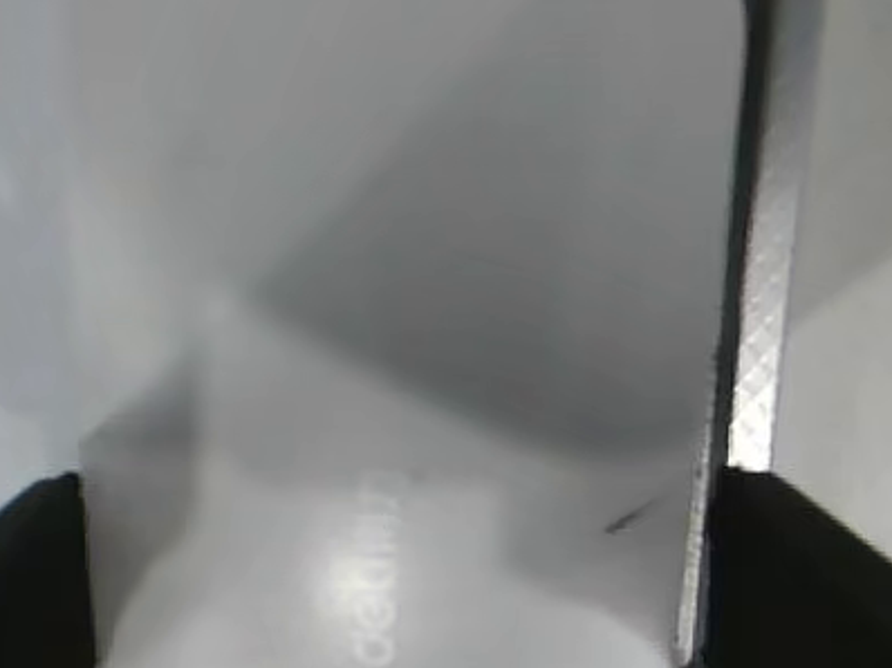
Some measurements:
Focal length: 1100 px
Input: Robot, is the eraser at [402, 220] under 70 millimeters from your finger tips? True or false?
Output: True.
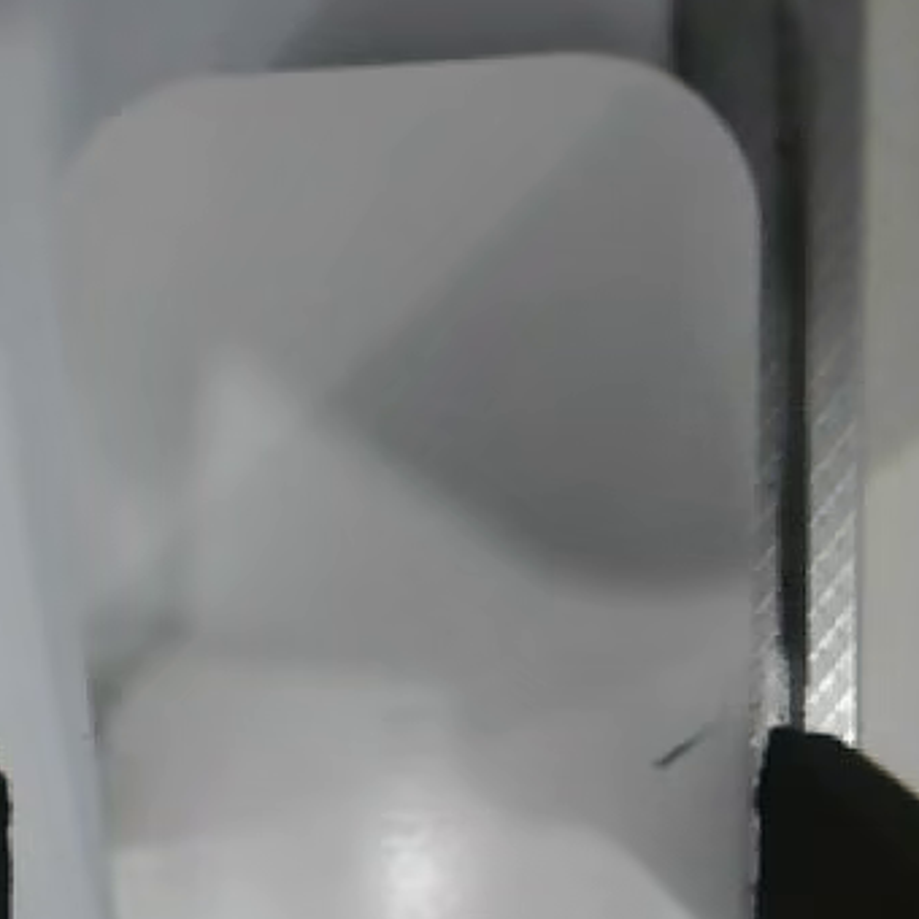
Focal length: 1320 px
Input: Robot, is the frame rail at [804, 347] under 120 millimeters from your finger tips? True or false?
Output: True.
